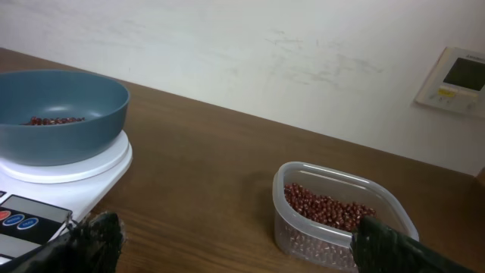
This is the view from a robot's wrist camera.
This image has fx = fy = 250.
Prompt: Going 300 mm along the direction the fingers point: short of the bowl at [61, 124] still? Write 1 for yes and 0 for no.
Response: 0

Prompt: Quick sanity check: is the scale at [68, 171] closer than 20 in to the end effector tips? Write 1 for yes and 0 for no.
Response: 1

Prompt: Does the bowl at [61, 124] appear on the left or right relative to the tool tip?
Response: left

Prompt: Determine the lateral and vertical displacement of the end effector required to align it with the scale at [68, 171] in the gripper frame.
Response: 198 mm to the left and 82 mm down

